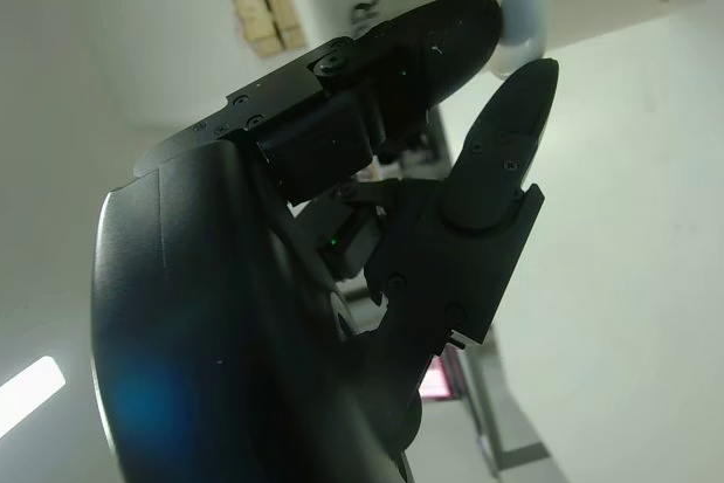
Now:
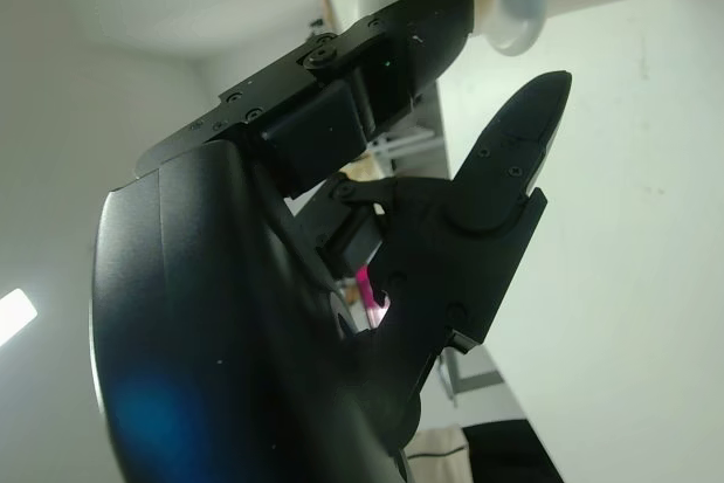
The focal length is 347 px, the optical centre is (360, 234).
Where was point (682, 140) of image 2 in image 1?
[704, 166]
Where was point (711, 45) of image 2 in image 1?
[717, 62]
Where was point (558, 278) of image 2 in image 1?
[594, 327]
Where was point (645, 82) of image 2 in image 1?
[652, 110]
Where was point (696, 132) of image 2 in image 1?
[718, 155]
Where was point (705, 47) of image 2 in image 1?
[711, 66]
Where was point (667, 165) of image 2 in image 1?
[692, 193]
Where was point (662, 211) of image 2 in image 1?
[696, 244]
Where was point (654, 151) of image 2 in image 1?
[675, 180]
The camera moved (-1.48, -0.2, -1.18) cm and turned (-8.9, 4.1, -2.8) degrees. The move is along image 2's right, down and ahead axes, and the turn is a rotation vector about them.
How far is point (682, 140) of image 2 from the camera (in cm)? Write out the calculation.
Match in image 1: (704, 166)
Lens distortion: small
Corrected for the turn = (704, 166) rotated by (8.9, -4.1, 2.8) degrees = (674, 131)
Shift in y = 131 − 140 = -9 px, too small to triangulate
Estimated depth ≈ 19.0 cm
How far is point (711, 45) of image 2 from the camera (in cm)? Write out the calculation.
Match in image 1: (717, 62)
Lens distortion: too large to triangulate
Estimated depth ≈ 16.2 cm
